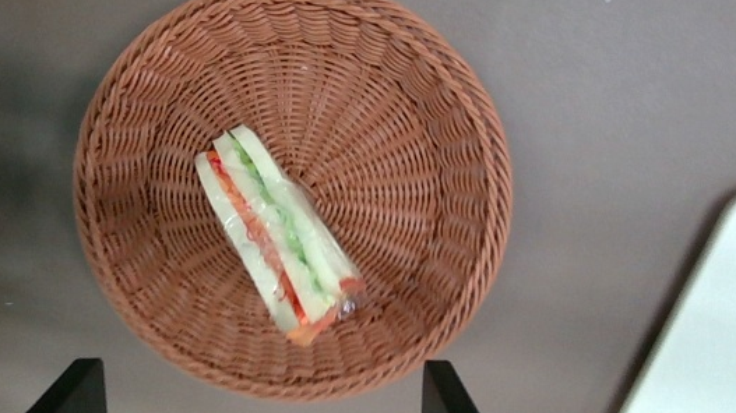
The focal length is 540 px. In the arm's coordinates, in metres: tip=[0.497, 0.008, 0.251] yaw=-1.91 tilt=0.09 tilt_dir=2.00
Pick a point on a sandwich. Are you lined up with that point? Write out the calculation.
Sandwich: pixel (280, 240)
Spot straight below the gripper: (304, 216)
Gap right in the picture ≈ -0.014 m
Gap up in the picture ≈ -0.012 m
Picture right, in the arm's axes = (cos(yaw), sin(yaw)) = (cos(-1.91), sin(-1.91)) = (-0.333, -0.943)
Picture up, in the arm's axes = (-sin(yaw), cos(yaw)) = (0.943, -0.333)
Move = gap right × picture right + gap up × picture up = -0.014 × (-0.333, -0.943) + (-0.012) × (0.943, -0.333) = (-0.007, 0.017) m
Target = tip + move = (0.497, 0.008) + (-0.007, 0.017) = (0.490, 0.025) m
Length of the move = √((-0.007)² + 0.017²) = 0.018 m
Lined up (within 0.02 m)? 0.018 < 0.02, so yes
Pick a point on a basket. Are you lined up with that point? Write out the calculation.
Basket: pixel (374, 131)
Spot straight below the gripper: (304, 216)
Gap right in the picture ≈ 0.046 m
Gap up in the picture ≈ 0.044 m
Picture right, in the arm's axes = (cos(yaw), sin(yaw)) = (cos(-1.91), sin(-1.91)) = (-0.333, -0.943)
Picture up, in the arm's axes = (-sin(yaw), cos(yaw)) = (0.943, -0.333)
Move = gap right × picture right + gap up × picture up = 0.046 × (-0.333, -0.943) + 0.044 × (0.943, -0.333) = (0.026, -0.058) m
Target = tip + move = (0.497, 0.008) + (0.026, -0.058) = (0.523, -0.050) m
Length of the move = √(0.026² + (-0.058)²) = 0.064 m
Lined up (within 0.02 m)? 0.064 ≥ 0.02, so no
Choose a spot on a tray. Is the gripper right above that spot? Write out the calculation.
Tray: pixel (697, 396)
Spot straight below the gripper: (304, 216)
Gap right in the picture ≈ 0.312 m
Gap up in the picture ≈ -0.174 m
Picture right, in the arm's axes = (cos(yaw), sin(yaw)) = (cos(-1.91), sin(-1.91)) = (-0.333, -0.943)
Picture up, in the arm's axes = (-sin(yaw), cos(yaw)) = (0.943, -0.333)
Move = gap right × picture right + gap up × picture up = 0.312 × (-0.333, -0.943) + (-0.174) × (0.943, -0.333) = (-0.268, -0.236) m
Target = tip + move = (0.497, 0.008) + (-0.268, -0.236) = (0.229, -0.228) m
Length of the move = √((-0.268)² + (-0.236)²) = 0.357 m
Lined up (within 0.02 m)? 0.357 ≥ 0.02, so no
